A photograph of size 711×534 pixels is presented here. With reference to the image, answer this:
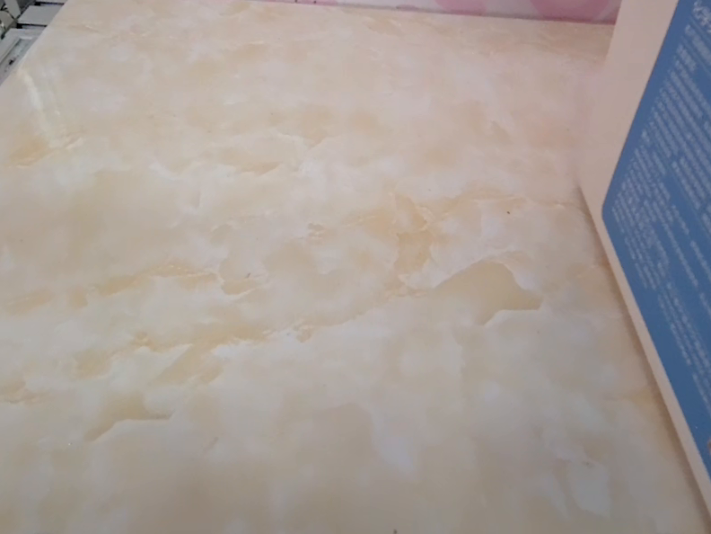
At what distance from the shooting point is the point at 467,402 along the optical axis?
0.222m

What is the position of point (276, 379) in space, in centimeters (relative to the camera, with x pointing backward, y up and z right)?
(-22.5, -3.8, -3.0)

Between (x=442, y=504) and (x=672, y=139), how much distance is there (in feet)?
0.444

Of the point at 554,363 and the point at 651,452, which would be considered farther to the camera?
the point at 554,363

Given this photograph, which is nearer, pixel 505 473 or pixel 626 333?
pixel 505 473

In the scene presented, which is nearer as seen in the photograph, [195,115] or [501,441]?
[501,441]

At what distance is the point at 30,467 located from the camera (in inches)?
7.98

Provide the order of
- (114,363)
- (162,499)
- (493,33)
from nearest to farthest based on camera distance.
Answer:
1. (162,499)
2. (114,363)
3. (493,33)

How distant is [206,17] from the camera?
0.382 metres

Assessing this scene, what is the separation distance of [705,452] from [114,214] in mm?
245

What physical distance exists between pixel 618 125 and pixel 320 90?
16.6 centimetres

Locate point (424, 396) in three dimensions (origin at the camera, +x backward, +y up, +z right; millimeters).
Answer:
(-223, -43, 25)

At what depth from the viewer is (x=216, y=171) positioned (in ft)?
0.960

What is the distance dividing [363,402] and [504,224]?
108 millimetres

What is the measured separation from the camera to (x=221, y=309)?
243 mm

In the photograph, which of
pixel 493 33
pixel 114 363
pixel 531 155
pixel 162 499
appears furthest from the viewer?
pixel 493 33

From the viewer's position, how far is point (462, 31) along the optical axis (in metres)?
0.384

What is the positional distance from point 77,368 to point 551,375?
0.577ft

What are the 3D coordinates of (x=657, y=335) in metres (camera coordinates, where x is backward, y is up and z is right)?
(-0.215, -0.022, 0.106)

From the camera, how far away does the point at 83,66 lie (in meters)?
0.342

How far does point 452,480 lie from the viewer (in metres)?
0.204

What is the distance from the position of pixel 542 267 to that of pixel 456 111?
10.8 centimetres

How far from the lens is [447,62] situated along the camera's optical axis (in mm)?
361
